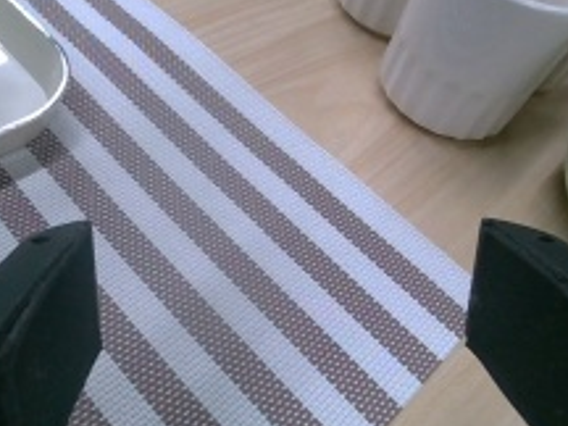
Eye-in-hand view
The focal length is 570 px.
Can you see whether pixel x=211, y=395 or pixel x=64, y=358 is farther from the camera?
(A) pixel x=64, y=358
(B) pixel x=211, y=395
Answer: B
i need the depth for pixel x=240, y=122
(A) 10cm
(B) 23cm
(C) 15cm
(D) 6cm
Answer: B
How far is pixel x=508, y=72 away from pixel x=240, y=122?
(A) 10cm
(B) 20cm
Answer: A
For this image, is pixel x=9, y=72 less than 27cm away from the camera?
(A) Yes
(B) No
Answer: A
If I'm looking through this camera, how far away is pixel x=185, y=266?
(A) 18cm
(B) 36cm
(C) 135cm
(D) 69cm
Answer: A
